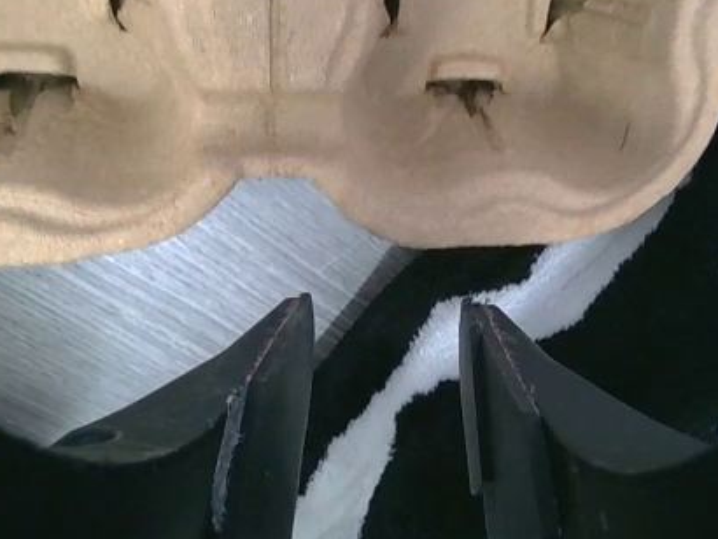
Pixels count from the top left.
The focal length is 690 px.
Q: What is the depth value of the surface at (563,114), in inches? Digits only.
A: 7.2
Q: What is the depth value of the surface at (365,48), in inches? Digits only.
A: 5.4
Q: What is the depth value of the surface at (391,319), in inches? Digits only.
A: 8.6
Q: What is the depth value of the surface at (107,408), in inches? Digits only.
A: 9.2
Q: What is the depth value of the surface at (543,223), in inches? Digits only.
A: 6.2
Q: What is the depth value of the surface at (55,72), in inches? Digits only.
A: 6.3
